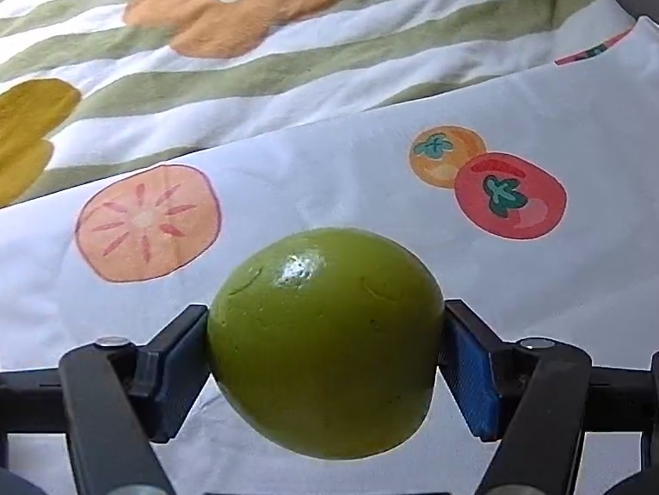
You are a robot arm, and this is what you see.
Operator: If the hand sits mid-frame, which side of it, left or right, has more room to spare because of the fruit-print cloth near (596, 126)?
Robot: left
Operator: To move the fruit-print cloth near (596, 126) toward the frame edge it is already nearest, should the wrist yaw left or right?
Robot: left
